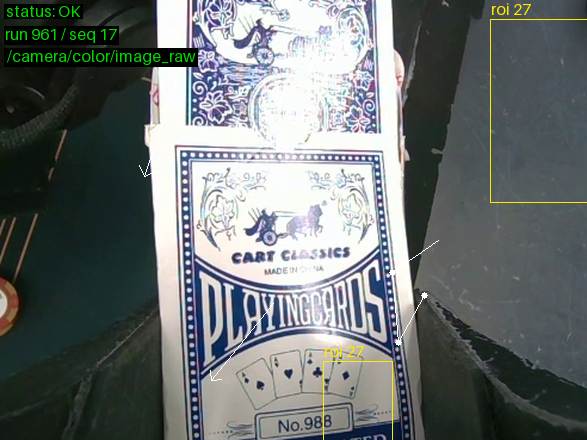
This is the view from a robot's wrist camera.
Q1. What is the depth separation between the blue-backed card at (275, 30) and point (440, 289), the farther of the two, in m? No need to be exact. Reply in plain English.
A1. Estimated 0.33 m.

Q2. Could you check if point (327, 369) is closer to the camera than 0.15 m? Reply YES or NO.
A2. YES.

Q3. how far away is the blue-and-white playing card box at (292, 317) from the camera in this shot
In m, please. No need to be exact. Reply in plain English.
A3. The depth is 0.12 m.

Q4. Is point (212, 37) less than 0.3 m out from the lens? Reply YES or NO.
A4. YES.

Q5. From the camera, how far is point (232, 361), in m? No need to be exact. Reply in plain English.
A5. Estimated at 0.09 m.

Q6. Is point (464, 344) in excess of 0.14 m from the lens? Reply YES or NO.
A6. NO.

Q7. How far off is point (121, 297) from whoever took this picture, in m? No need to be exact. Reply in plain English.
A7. Around 0.40 m.

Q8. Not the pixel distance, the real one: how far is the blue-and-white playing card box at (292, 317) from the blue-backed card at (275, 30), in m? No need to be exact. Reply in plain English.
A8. My estimate is 0.07 m.

